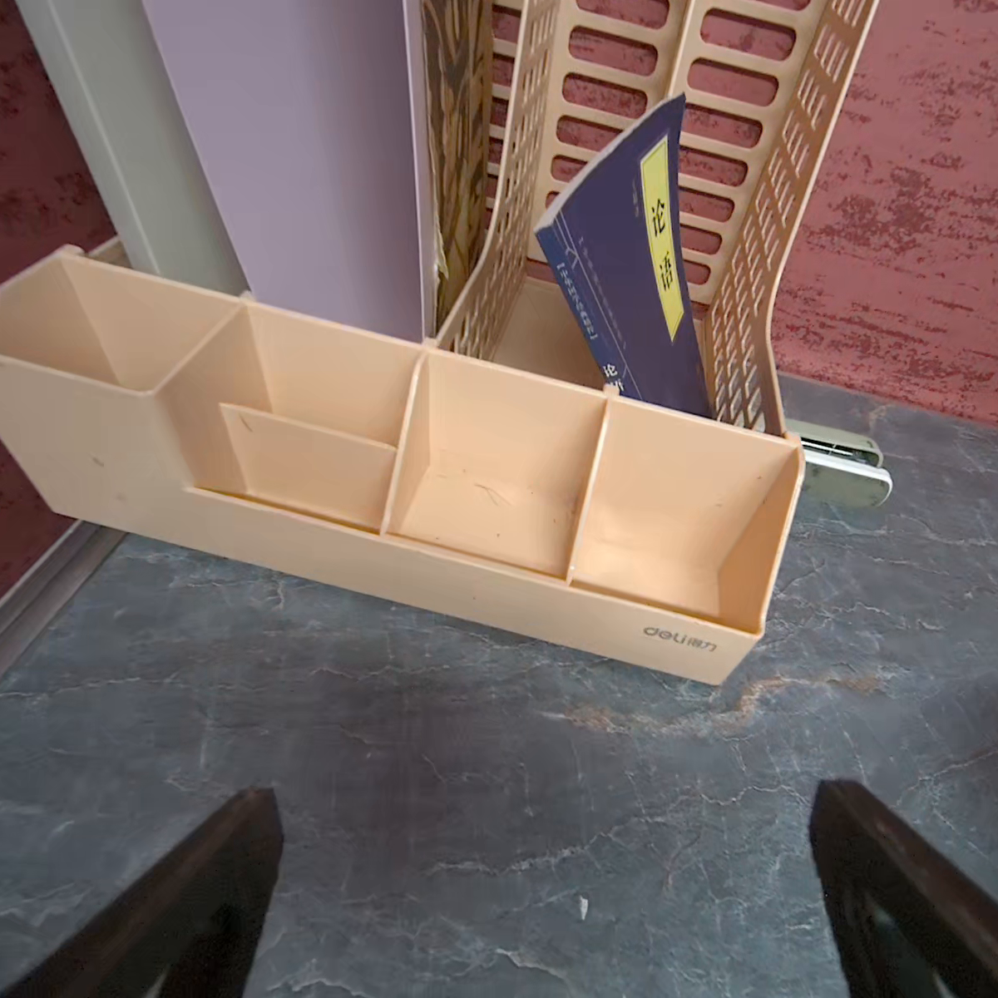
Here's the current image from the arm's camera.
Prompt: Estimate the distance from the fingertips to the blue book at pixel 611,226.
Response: 215 millimeters

